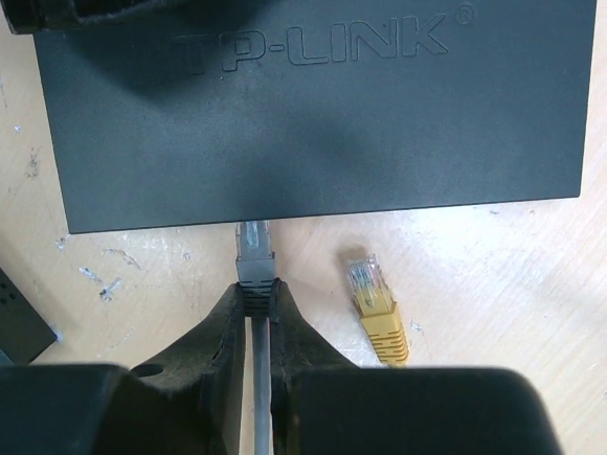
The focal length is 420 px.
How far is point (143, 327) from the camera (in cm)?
16.5
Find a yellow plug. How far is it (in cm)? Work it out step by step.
Pixel: (380, 316)
Edge pixels: (362, 318), (396, 307)
Size in pixels = √((396 − 362)² + (318 − 307)²) = 36 px
Actual size ≈ 1.3 cm
Distance = focal length × actual size ÷ size in pixels = 420 × 1.3 ÷ 36 = 15.2 cm
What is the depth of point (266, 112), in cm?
12.5
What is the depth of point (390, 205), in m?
0.133
